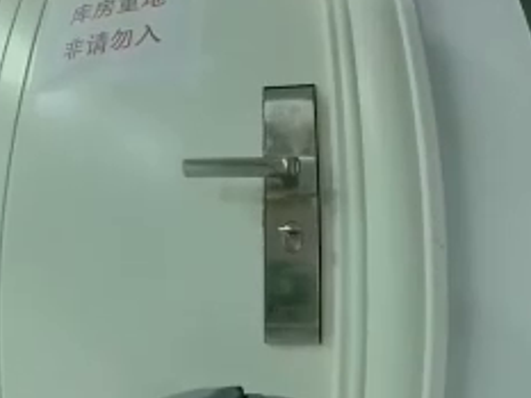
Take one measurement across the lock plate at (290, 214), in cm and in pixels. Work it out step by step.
Physical span ≈ 34.4 cm
Edges: (290, 85), (293, 344)
Span in the image = √((293 - 290)² + (344 - 85)²) = 259 px
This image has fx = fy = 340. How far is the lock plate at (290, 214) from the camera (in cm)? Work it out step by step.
Depth = focal length × physical span / span in the image = 340 × 34.4 / 259 = 45.2 cm
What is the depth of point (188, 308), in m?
0.435
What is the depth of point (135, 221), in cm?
46.3
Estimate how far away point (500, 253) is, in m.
0.359
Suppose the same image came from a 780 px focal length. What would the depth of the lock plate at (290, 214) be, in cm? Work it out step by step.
Depth = focal length × physical span / span in the image = 780 × 34.4 / 259 = 103.6 cm
